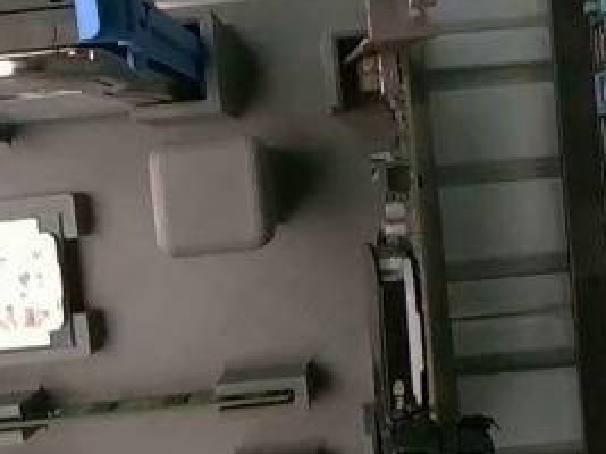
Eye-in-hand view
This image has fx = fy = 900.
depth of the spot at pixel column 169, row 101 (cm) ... 33
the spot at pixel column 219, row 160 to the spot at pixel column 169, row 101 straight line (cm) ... 11
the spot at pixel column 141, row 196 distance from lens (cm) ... 37
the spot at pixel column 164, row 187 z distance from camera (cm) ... 23
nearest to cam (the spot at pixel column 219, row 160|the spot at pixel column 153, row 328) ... spot at pixel column 219, row 160
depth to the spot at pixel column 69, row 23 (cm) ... 22
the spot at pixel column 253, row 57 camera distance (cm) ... 36
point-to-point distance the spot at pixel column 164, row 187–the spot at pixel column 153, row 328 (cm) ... 16
